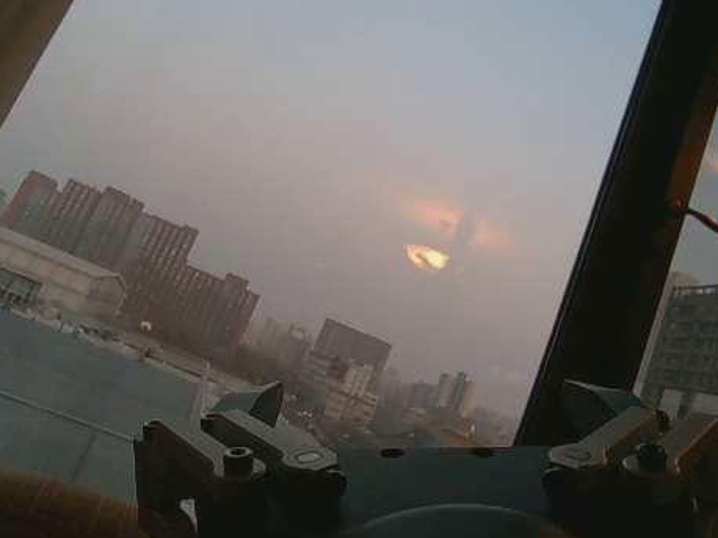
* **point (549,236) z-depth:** 132.0 cm
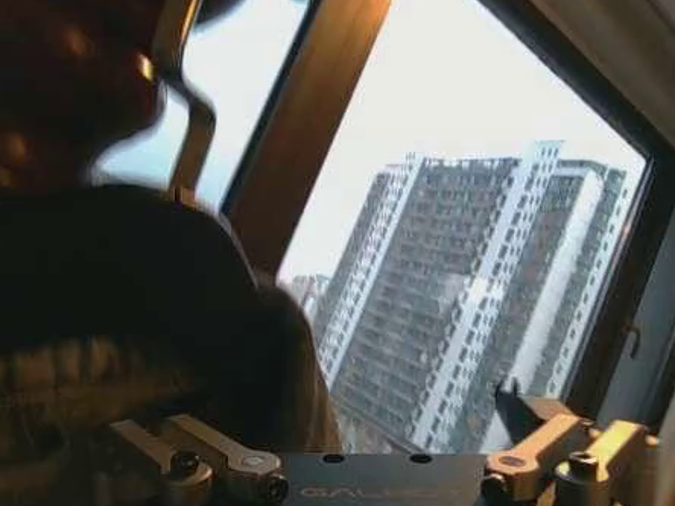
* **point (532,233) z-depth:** 180.1 cm
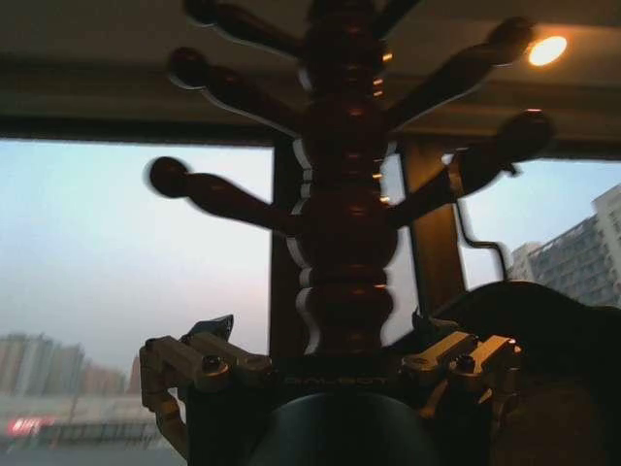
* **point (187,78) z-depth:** 28.1 cm
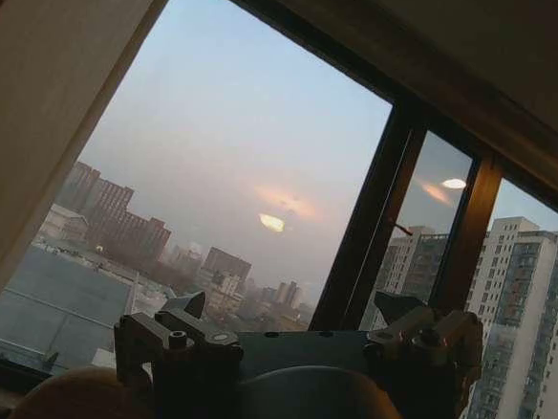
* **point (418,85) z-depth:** 147.9 cm
